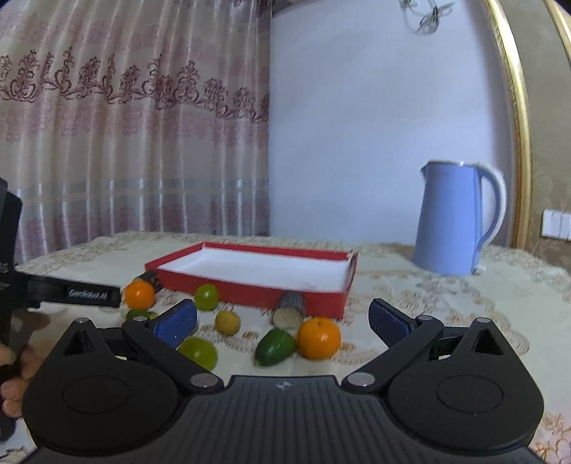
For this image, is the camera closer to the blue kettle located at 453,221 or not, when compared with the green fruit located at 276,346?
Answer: no
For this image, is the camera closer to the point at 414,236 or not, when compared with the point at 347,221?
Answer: yes
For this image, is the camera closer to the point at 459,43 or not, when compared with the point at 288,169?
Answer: yes
